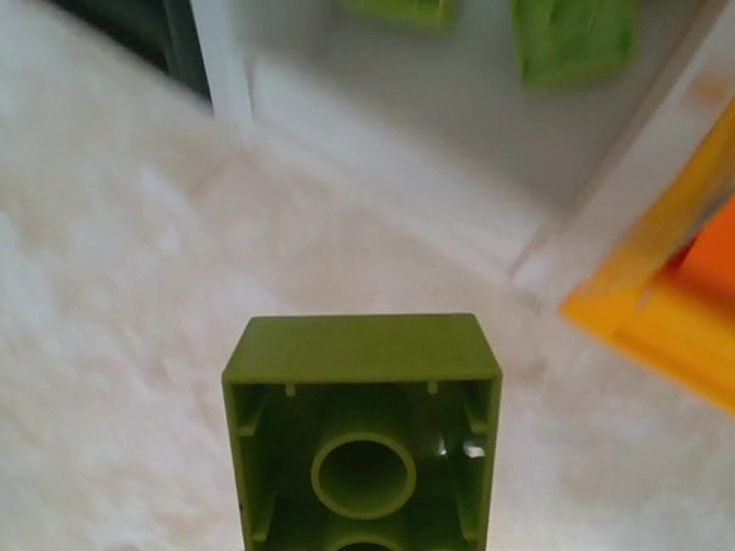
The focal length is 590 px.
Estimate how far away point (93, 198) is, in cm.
24.3
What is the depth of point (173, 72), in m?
0.182
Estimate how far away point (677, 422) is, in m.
0.197
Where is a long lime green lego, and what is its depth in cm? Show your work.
Location: (362, 418)
Opposite edges: (241, 517), (487, 517)
Size in the image = 487 − 241 = 246 px
True size ≈ 3.3 cm
Distance from the camera = focal length × true size ÷ size in the image = 590 × 3.3 ÷ 246 = 7.9 cm
